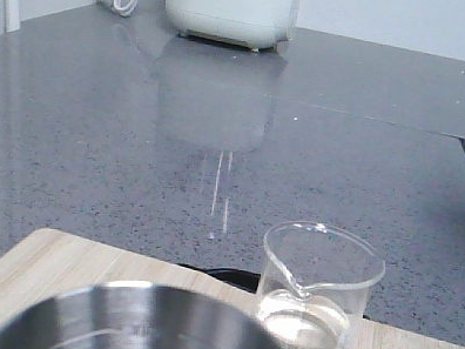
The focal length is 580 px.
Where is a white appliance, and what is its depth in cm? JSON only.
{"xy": [251, 19], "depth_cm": 89.8}
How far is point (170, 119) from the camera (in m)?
0.597
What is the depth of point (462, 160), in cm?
63.4
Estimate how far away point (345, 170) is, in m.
0.548
